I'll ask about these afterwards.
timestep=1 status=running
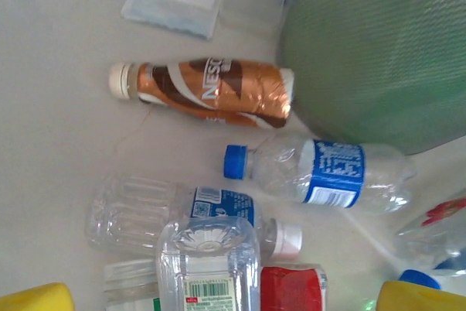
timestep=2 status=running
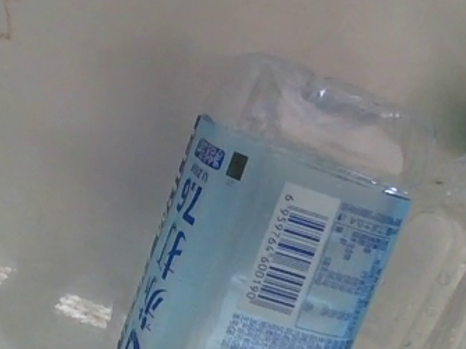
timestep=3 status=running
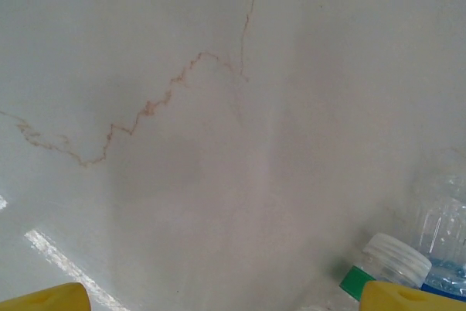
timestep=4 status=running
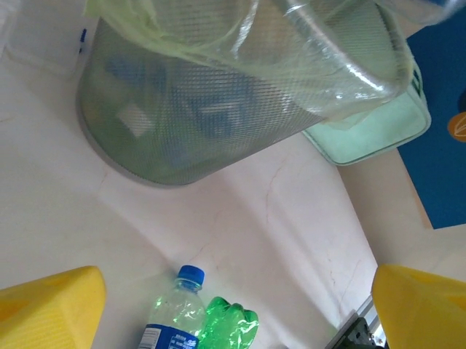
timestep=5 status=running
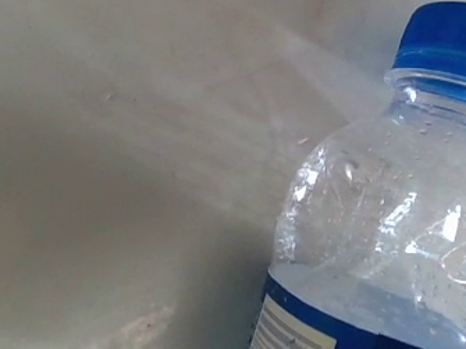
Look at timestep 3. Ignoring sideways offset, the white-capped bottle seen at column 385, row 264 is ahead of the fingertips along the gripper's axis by 0.090 meters.
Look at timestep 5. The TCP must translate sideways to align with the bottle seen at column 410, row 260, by 0.035 meters to the right.
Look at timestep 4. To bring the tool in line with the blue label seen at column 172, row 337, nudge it left.
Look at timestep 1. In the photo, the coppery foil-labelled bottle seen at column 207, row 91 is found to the left of the gripper.
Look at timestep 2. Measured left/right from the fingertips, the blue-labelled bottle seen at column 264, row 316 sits 0.008 meters to the right.
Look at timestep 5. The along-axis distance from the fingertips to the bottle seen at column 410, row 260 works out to 0.017 meters.
